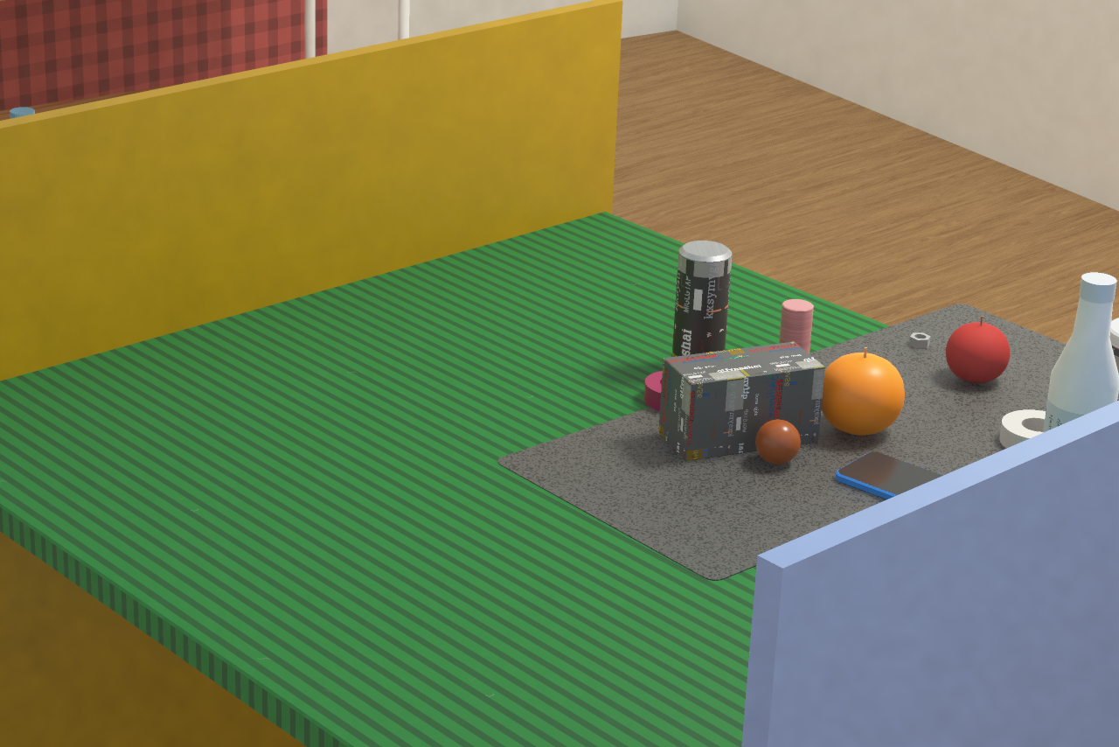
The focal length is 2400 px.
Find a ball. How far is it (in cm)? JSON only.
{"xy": [777, 442], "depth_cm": 221.7}
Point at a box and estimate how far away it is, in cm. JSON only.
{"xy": [738, 398], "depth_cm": 223.5}
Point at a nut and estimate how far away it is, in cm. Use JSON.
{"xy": [920, 340], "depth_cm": 250.7}
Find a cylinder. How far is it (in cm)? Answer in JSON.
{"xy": [796, 323], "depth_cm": 243.0}
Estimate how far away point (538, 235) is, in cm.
277.9
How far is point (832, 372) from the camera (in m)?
2.286
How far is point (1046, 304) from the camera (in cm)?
461.9
